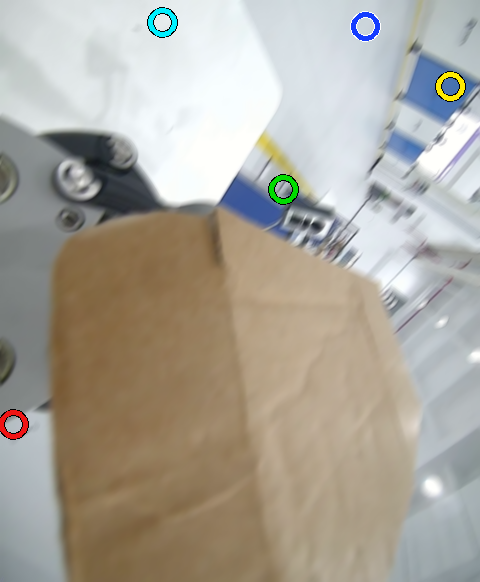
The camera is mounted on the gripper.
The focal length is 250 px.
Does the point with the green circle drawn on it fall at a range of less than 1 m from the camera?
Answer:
nope
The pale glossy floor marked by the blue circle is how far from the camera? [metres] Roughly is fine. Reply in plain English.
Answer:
The z-distance from the camera to the pale glossy floor marked by the blue circle is 1.9 m.
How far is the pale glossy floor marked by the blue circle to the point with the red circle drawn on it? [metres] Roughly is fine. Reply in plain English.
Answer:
Straight-line distance, the pale glossy floor marked by the blue circle to the point with the red circle drawn on it: 3.4 m.
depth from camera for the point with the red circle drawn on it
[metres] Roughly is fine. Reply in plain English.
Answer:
The point with the red circle drawn on it is at a depth of 0.4 m.
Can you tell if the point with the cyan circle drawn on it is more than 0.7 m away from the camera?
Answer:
nope
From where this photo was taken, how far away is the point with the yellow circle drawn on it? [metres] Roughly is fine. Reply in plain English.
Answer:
The point with the yellow circle drawn on it has a depth from the camera of 3.2 m.
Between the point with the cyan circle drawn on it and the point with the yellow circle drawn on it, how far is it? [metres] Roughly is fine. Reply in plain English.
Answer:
The distance of the point with the yellow circle drawn on it from the point with the cyan circle drawn on it is about 5.2 m.
